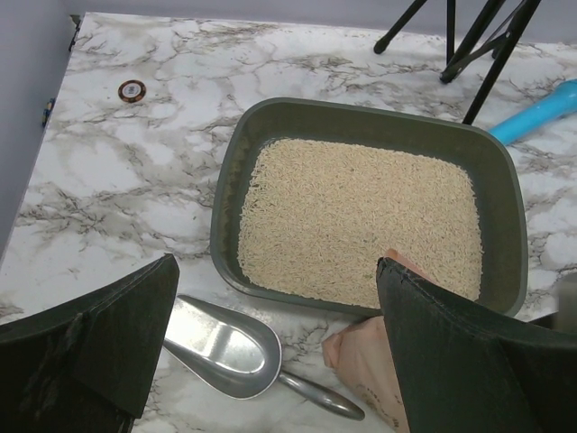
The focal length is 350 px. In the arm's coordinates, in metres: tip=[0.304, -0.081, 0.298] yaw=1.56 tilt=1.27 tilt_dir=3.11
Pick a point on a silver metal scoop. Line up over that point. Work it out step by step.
Silver metal scoop: pixel (227, 346)
Where the gripper would land: (269, 328)
Gap right in the image ≈ -0.047 m
Gap up in the image ≈ -0.018 m
Image right, in the arm's axes = (cos(yaw), sin(yaw)) = (cos(1.56), sin(1.56)) = (0.011, 1.000)
Image up, in the arm's axes = (-sin(yaw), cos(yaw)) = (-1.000, 0.011)
Move = gap right × image right + gap up × image up = -0.047 × (0.011, 1.000) + (-0.018) × (-1.000, 0.011) = (0.017, -0.047) m
Goal = tip + move = (0.304, -0.081) + (0.017, -0.047) = (0.321, -0.128) m
Distance to move = √(0.017² + (-0.047)²) = 0.050 m
Lined up already (within 0.02 m)? 0.050 ≥ 0.02, so no
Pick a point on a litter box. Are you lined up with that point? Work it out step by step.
Litter box: pixel (465, 146)
Where the gripper would land: (269, 328)
Gap right in the image ≈ 0.258 m
Gap up in the image ≈ 0.233 m
Image right, in the arm's axes = (cos(yaw), sin(yaw)) = (cos(1.56), sin(1.56)) = (0.011, 1.000)
Image up, in the arm's axes = (-sin(yaw), cos(yaw)) = (-1.000, 0.011)
Move = gap right × image right + gap up × image up = 0.258 × (0.011, 1.000) + 0.233 × (-1.000, 0.011) = (-0.230, 0.261) m
Goal = tip + move = (0.304, -0.081) + (-0.230, 0.261) = (0.074, 0.180) m
Distance to move = √((-0.230)² + 0.261²) = 0.348 m
Lined up (within 0.02 m)? 0.348 ≥ 0.02, so no
